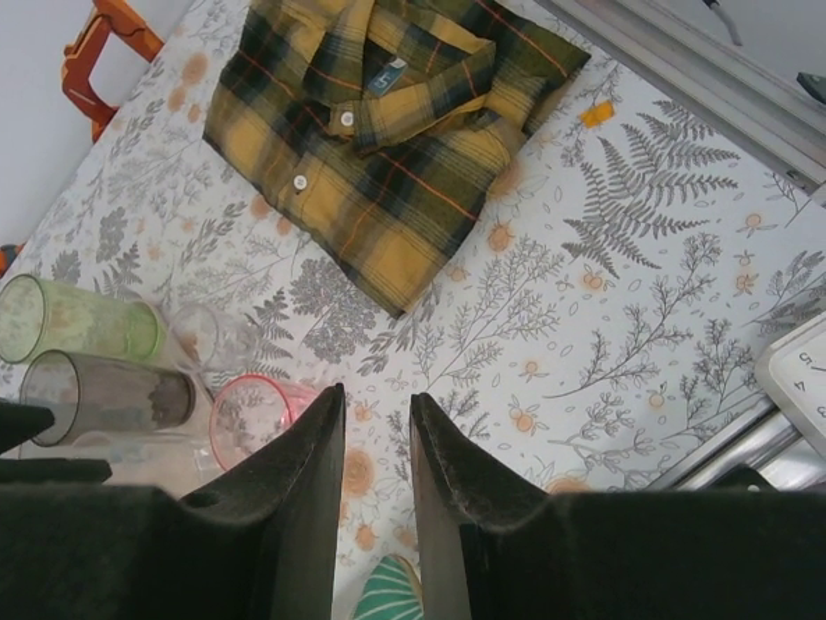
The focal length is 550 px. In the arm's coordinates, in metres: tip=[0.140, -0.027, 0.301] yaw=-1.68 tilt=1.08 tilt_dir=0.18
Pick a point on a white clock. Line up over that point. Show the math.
White clock: pixel (790, 369)
Going straight down, the gripper lands at: (566, 406)
Gap right in the picture ~ 0.133 m
Gap up in the picture ~ 0.022 m
Picture right, in the arm's axes = (cos(yaw), sin(yaw)) = (cos(-1.68), sin(-1.68)) = (-0.109, -0.994)
Picture up, in the arm's axes = (-sin(yaw), cos(yaw)) = (0.994, -0.109)
Move = gap right * picture right + gap up * picture up = 0.133 * (-0.109, -0.994) + 0.022 * (0.994, -0.109) = (0.007, -0.135) m
Target = tip + move = (0.140, -0.027) + (0.007, -0.135) = (0.147, -0.162) m
Distance to move = sqrt(0.007**2 + (-0.135)**2) = 0.135 m
Lined up to begin with (within 0.02 m)? 0.135 >= 0.02, so no
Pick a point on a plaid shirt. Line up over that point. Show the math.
Plaid shirt: pixel (385, 174)
Going straight down, the gripper lands at: (566, 406)
Gap right in the picture ~ -0.134 m
Gap up in the picture ~ 0.192 m
Picture right, in the arm's axes = (cos(yaw), sin(yaw)) = (cos(-1.68), sin(-1.68)) = (-0.109, -0.994)
Picture up, in the arm's axes = (-sin(yaw), cos(yaw)) = (0.994, -0.109)
Move = gap right * picture right + gap up * picture up = -0.134 * (-0.109, -0.994) + 0.192 * (0.994, -0.109) = (0.205, 0.112) m
Target = tip + move = (0.140, -0.027) + (0.205, 0.112) = (0.345, 0.085) m
Distance to move = sqrt(0.205**2 + 0.112**2) = 0.234 m
Lined up to begin with (within 0.02 m)? 0.234 >= 0.02, so no
